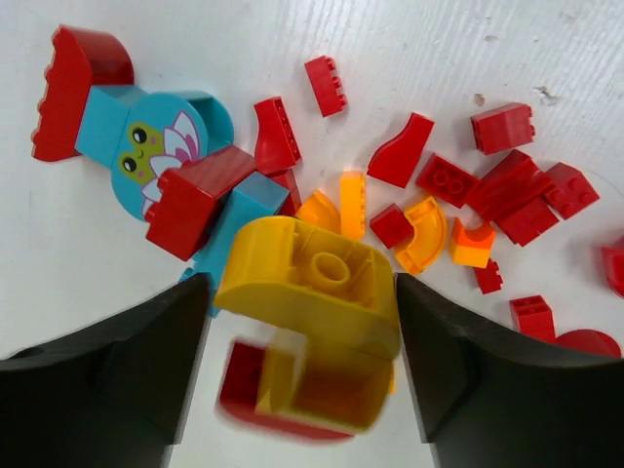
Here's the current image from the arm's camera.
Query: Suppose this picture is shown in an ordinary, unmirrored preview. Does the loose legos seen at (x=487, y=185) appear on the left or right side of the rounded yellow brick seen at (x=312, y=283)?
Result: Right
Query: Treating the picture as a map oriented with north at the top, which is further south: the rounded yellow brick seen at (x=312, y=283) or the loose legos seen at (x=487, y=185)?
Result: The rounded yellow brick
Query: A tight bounding box around the loose legos seen at (x=487, y=185) must grow to also include the rounded yellow brick seen at (x=312, y=283). Which side edge has to be pushed outward, the left or right one?
Result: Left
